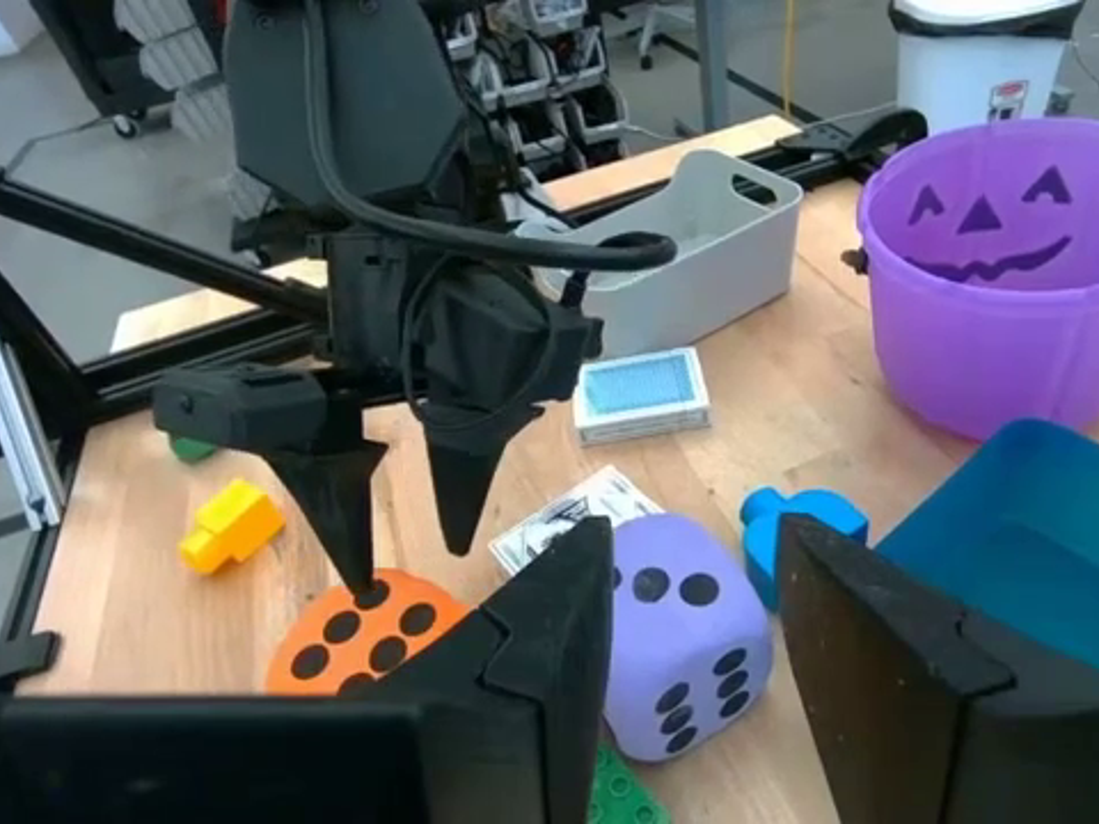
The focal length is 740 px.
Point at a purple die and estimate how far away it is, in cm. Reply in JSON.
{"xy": [690, 632], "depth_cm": 30.1}
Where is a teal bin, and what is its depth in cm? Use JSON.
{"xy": [1070, 541], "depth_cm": 38.8}
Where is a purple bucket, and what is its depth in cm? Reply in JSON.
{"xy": [1040, 220], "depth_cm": 48.1}
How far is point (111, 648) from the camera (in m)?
0.433
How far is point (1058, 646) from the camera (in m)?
0.351
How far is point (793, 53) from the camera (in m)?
3.327
